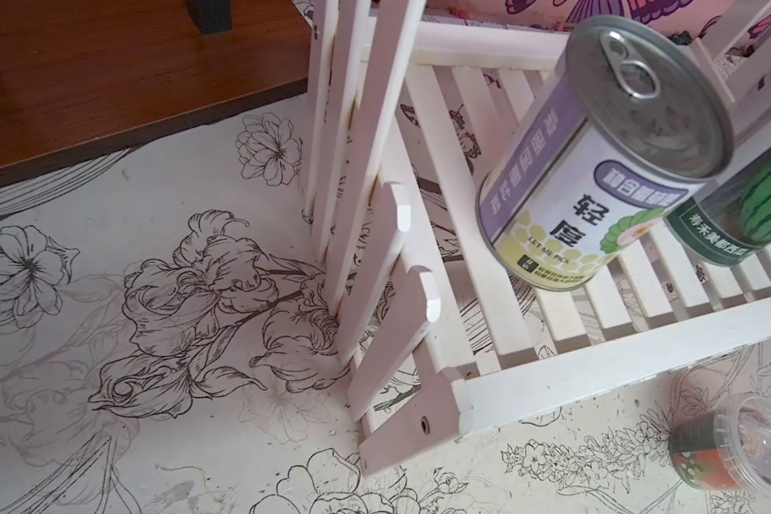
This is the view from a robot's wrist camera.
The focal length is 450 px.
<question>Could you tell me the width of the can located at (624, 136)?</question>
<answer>65 millimeters.</answer>
